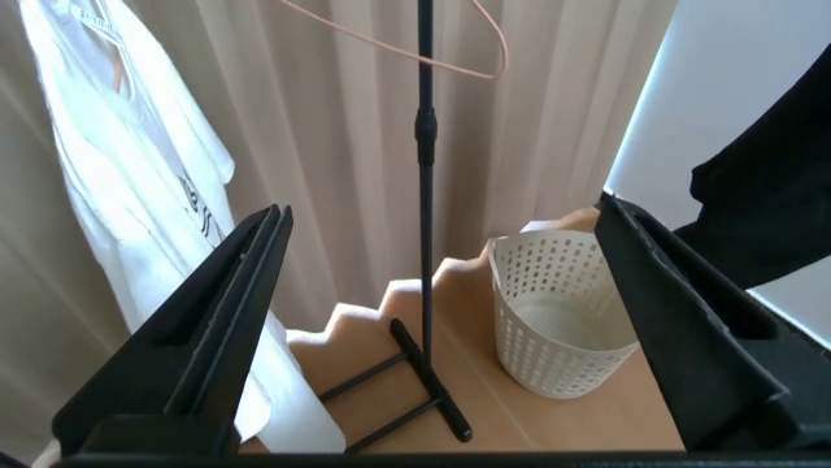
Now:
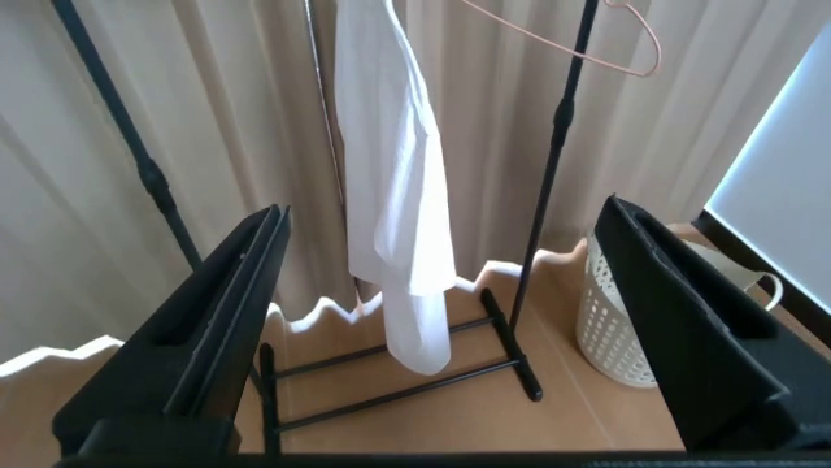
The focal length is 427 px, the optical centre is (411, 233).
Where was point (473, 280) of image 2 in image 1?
[376, 306]
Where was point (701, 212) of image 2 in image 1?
[601, 191]
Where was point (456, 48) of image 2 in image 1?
[282, 54]
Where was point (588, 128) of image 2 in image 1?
[469, 126]
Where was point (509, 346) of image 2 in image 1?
[429, 382]
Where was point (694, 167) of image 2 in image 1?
[586, 148]
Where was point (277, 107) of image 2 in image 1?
[37, 164]
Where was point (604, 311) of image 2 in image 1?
[519, 331]
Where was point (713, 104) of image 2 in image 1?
[594, 82]
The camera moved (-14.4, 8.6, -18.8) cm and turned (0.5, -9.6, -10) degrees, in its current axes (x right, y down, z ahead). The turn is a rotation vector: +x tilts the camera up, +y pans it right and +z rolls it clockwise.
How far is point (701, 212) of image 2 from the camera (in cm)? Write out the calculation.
Same point in image 1: (601, 191)
Lens distortion: small
With the camera's turn undone = (601, 191) rotated by (-0.5, 9.6, 10) degrees = (699, 234)
Parallax in y = 234 - 212 = 22 px
Pixels from centre = 234 - 233 = 1 px
Depth = (focal length * move down - pixels from centre * move ahead) / parallax = (427 * 8.6 - 1 * (-18.8)) / 22 = (3672.2 - (-18.8)) / 22 = 3691 / 22 = 167.8 cm
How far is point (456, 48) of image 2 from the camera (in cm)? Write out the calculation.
Same point in image 1: (282, 54)
Lens distortion: small
With the camera's turn undone = (282, 54) rotated by (-0.5, 9.6, 10) degrees = (388, 51)
Parallax in x = 388 - 456 = -68 px
Pixels from centre = 388 - 411 = -23 px
Depth = (focal length * move right - pixels from centre * move ahead) / parallax = (427 * (-14.4) - (-23) * (-18.8)) / (-68) = (-6148.8 - 432.4) / (-68) = -6581.2 / (-68) = 96.8 cm
